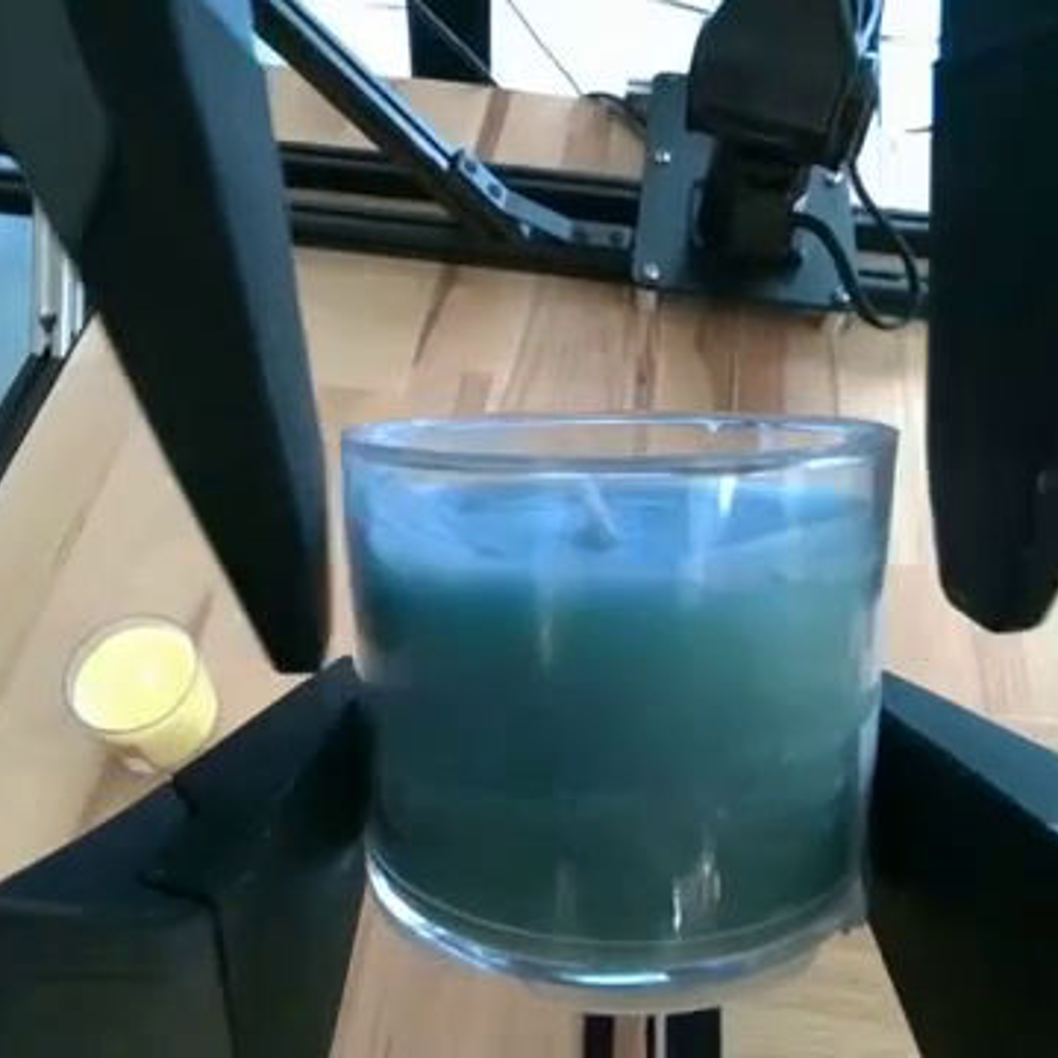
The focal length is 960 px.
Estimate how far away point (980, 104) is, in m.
0.086
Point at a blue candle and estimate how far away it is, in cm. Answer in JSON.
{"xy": [618, 603], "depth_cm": 6.9}
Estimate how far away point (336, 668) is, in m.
0.101
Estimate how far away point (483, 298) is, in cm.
54.8
